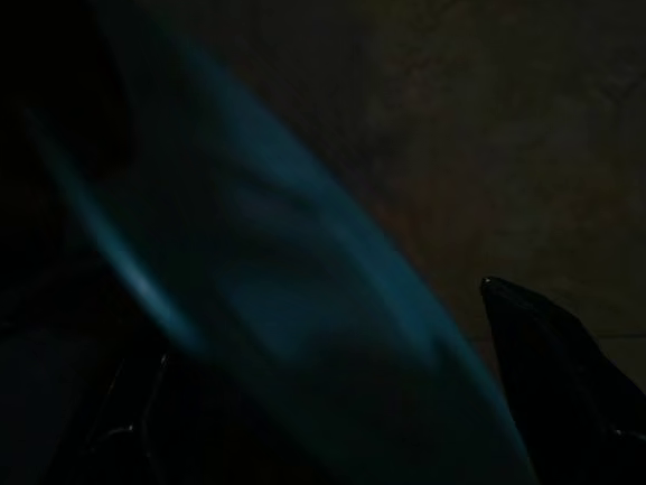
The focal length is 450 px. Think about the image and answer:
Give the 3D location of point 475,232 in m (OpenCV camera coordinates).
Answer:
(0.136, -0.009, 0.409)

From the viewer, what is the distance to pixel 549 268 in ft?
1.212

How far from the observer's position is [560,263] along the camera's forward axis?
1.175ft

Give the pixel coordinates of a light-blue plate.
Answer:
(290, 335)

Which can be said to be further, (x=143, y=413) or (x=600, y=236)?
(x=600, y=236)

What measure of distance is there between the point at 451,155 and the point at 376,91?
0.290ft

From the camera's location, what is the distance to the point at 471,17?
0.293 m

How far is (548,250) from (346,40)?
0.242m

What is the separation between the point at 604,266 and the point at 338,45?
280 mm

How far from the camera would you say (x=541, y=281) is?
0.384m

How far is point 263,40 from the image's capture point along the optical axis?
0.481 m

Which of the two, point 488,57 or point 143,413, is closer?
point 143,413

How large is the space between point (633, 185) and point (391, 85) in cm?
19.3

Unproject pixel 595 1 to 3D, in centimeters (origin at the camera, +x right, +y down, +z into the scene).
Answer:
(14.6, -13.0, 24.3)

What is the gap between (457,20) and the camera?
30.3cm

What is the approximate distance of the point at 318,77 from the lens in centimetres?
44.9

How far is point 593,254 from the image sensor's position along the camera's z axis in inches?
13.08

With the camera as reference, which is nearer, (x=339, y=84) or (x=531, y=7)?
(x=531, y=7)
